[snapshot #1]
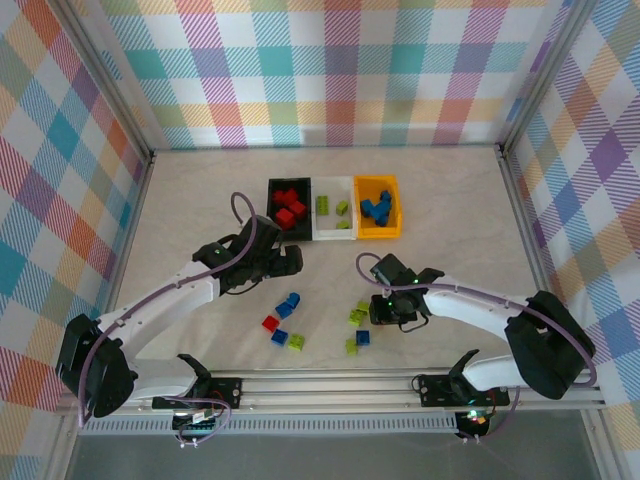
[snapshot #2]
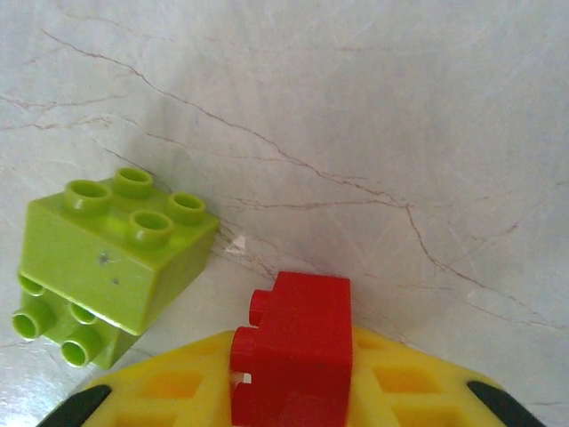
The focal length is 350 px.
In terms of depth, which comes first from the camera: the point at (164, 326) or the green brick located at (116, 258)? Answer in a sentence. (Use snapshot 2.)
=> When the point at (164, 326) and the green brick located at (116, 258) are compared by distance to the camera, the closer is the green brick located at (116, 258).
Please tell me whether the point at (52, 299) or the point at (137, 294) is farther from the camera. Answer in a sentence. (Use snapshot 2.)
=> Of the point at (52, 299) and the point at (137, 294), the more remote from the camera is the point at (52, 299).
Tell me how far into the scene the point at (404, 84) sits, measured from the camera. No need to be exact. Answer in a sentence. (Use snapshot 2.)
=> The image puts the point at (404, 84) at a depth of 8cm.
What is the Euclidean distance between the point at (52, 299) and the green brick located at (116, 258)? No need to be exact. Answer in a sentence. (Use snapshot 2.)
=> A string stretched from the point at (52, 299) to the green brick located at (116, 258) would measure 4cm.
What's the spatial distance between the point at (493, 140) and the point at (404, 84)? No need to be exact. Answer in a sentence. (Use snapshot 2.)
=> The distance separating the point at (493, 140) and the point at (404, 84) is roughly 2cm.
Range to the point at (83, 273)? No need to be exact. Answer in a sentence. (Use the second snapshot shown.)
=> The image puts the point at (83, 273) at a depth of 7cm.
